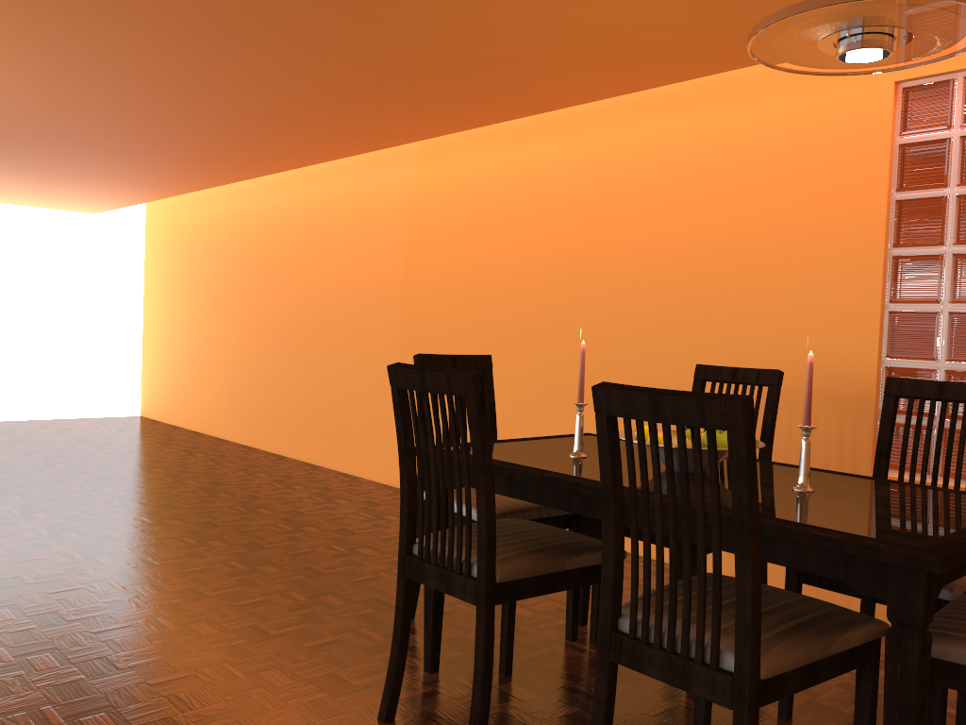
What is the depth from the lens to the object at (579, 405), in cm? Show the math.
Edges: (581, 338), (581, 459)
Real size across the line of sight ≈ 29.7 cm
Apparent size = 459 - 338 = 121 px
Focal length ≈ 840 px
Distance = focal length × real size / apparent size = 840 × 29.7 / 121 = 206.2 cm
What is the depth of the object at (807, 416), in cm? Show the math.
Edges: (810, 351), (809, 494)
Real size across the line of sight ≈ 29.5 cm
Apparent size = √((810 - 809)² + (494 - 351)²) = 143 px
Distance = focal length × real size / apparent size = 840 × 29.5 / 143 = 173.3 cm
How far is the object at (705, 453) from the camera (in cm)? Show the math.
Edges: (624, 441), (764, 442)
Real size across the line of sight ≈ 32.5 cm
Apparent size = √((764 - 624)² + (442 - 441)²) = 140 px
Distance = focal length × real size / apparent size = 840 × 32.5 / 140 = 195.0 cm
